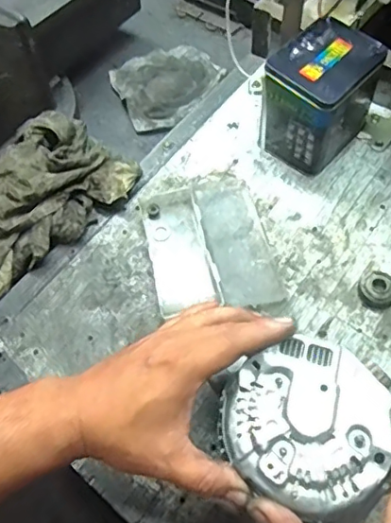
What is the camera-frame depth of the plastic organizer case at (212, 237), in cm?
63.3
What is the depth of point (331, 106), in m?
0.620
